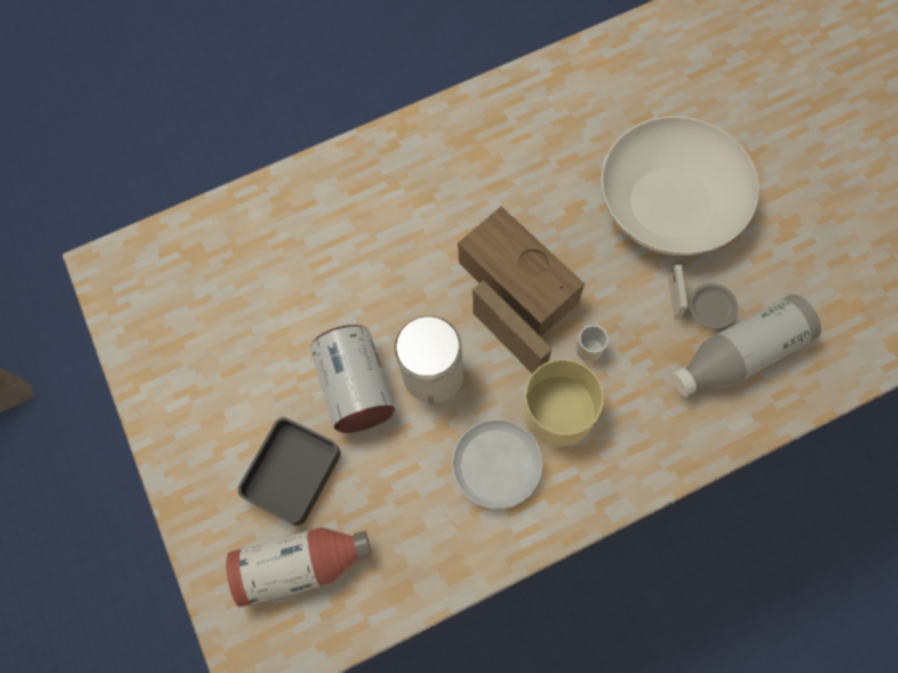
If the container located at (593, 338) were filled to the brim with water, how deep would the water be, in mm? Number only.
37

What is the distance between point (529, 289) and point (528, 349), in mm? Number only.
78

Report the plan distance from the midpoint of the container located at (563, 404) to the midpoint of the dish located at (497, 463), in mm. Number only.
100

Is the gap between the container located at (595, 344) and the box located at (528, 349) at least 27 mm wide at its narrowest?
yes

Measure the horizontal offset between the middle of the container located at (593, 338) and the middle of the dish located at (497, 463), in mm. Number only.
184

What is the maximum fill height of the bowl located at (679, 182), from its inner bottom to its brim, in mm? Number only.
50

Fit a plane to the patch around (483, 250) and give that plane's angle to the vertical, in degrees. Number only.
90

